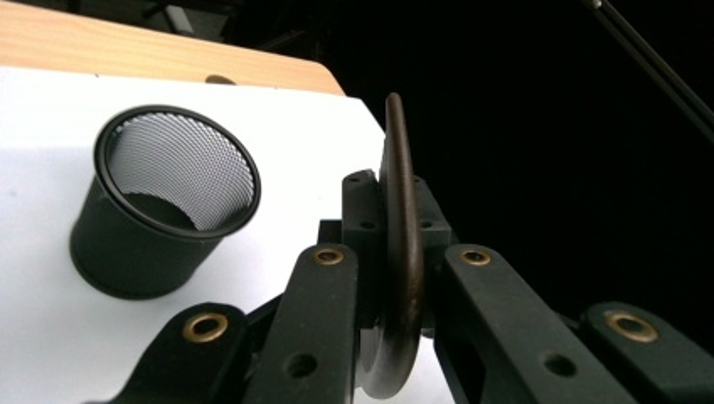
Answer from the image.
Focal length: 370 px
Q: Which is closest to the camera between point column 378, row 234 and point column 253, row 302?
A: point column 378, row 234
Q: Give me the depth of point column 58, row 239. (in centimeters) No need to be exact. Leave out the unit.
A: 23
Q: is point column 115, row 155 further away than 30 centimetres from cam
A: No.
Q: Give me the depth of point column 426, row 345. (in centimeters) No need to be exact. Leave out the unit.
A: 40
